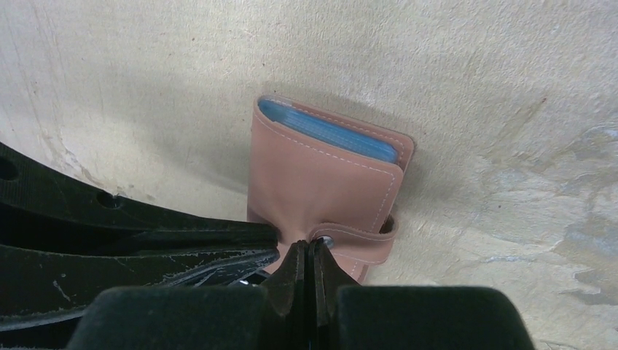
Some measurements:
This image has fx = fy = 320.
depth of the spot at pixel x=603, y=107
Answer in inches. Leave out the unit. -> 4.0
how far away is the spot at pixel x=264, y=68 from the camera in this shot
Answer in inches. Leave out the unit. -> 5.7
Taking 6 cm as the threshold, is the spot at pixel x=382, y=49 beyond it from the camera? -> yes
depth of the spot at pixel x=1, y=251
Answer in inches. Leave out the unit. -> 3.2
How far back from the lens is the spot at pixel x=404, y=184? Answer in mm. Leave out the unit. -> 148
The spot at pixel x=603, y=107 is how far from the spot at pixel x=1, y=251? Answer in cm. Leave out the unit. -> 18.2
